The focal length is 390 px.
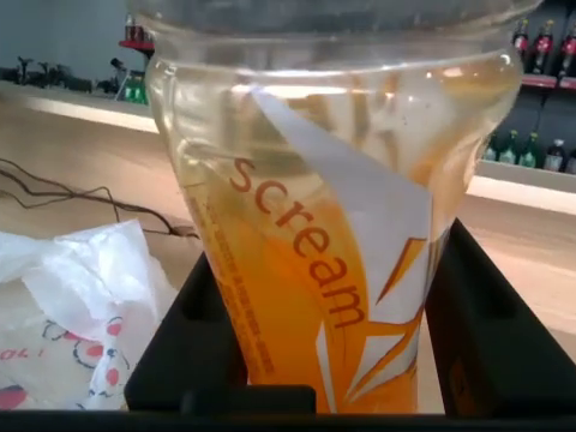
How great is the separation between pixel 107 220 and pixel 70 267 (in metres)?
0.24

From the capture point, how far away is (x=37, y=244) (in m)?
0.42

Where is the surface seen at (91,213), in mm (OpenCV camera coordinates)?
(-321, -4, 655)

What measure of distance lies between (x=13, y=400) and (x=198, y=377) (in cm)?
30.2

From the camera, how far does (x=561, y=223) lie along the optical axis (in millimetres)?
400

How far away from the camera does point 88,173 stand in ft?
2.43

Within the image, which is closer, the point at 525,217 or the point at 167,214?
the point at 525,217

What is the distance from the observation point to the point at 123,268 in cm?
36.9

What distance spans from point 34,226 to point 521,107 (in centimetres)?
188.8

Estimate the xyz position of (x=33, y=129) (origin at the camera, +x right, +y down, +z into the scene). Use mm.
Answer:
(-492, -168, 774)

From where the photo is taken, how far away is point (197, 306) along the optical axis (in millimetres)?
87

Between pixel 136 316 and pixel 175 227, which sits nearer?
pixel 136 316

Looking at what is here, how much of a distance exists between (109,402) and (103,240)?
18.1 cm

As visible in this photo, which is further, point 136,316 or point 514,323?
point 136,316

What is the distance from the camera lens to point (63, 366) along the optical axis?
0.32m

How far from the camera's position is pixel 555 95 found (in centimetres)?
161.9

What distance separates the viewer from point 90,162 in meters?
0.73
